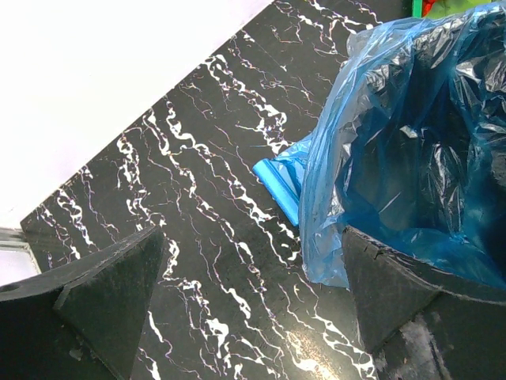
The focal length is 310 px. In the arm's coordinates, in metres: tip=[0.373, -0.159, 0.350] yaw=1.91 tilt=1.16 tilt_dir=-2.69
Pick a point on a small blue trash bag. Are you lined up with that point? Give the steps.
Small blue trash bag: at (403, 165)
Spot straight below the gripper: (308, 265)
Error right in the picture ≈ 0.114 m
Error up in the picture ≈ 0.092 m
Picture right, in the arm's axes = (cos(yaw), sin(yaw)) = (cos(1.91), sin(1.91)) = (-0.333, 0.943)
Picture up, in the arm's axes = (-sin(yaw), cos(yaw)) = (-0.943, -0.333)
Move = error right × picture right + error up × picture up = 0.114 × (-0.333, 0.943) + 0.092 × (-0.943, -0.333) = (-0.125, 0.077) m
Goal = tip + move = (0.373, -0.159) + (-0.125, 0.077) = (0.248, -0.082) m
Length of the move = √((-0.125)² + 0.077²) = 0.147 m
Lined up (within 0.02 m)? 0.147 ≥ 0.02, so no
